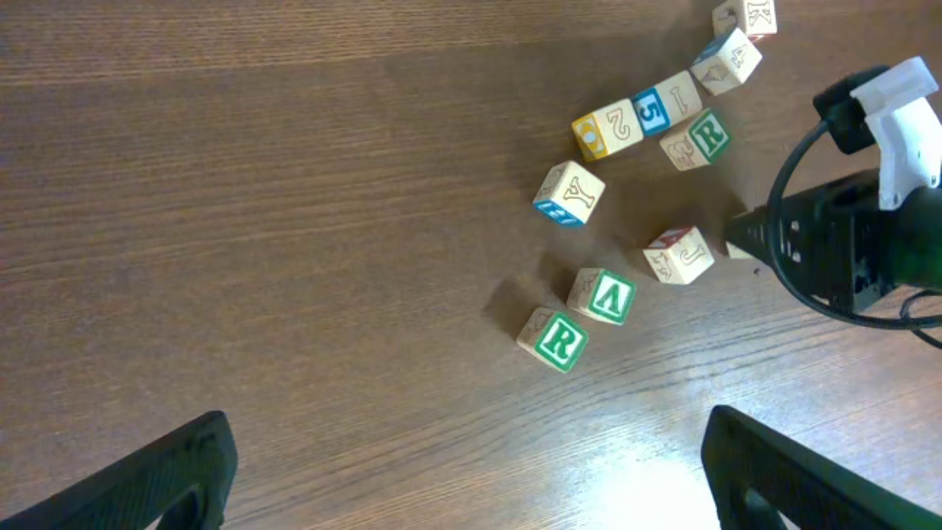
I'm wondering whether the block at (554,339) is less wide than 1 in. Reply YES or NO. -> NO
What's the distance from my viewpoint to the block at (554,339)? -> about 12.0 in
